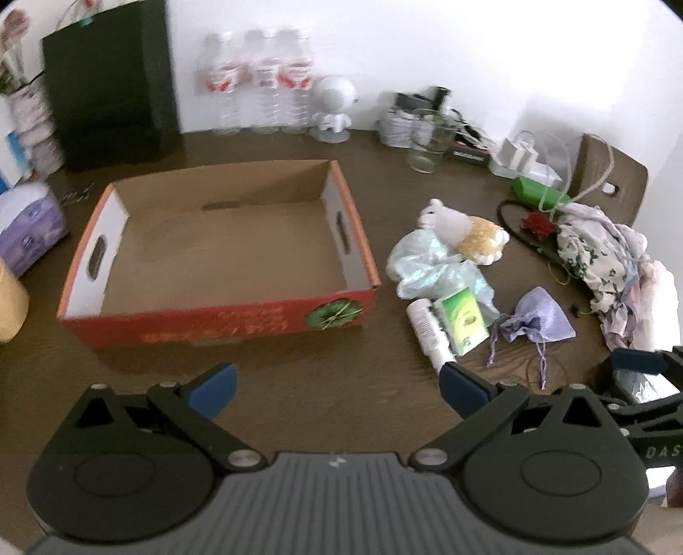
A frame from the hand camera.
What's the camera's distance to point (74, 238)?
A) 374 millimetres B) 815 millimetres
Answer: A)
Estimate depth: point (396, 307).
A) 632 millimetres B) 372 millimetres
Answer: B)
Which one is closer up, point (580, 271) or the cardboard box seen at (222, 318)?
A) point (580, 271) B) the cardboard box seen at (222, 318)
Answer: B)
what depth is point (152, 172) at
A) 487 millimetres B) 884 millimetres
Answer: A)
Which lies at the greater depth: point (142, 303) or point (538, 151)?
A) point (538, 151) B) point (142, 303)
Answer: A)
